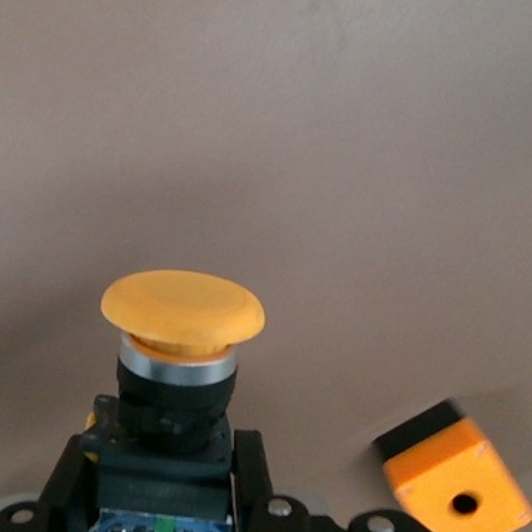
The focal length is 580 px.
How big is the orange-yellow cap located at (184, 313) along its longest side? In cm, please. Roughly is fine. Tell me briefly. Judging from the image, the orange-yellow cap located at (184, 313) is about 4 cm long.
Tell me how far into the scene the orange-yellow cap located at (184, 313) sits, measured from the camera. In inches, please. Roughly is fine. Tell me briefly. The distance from the camera to the orange-yellow cap located at (184, 313) is 6 in.
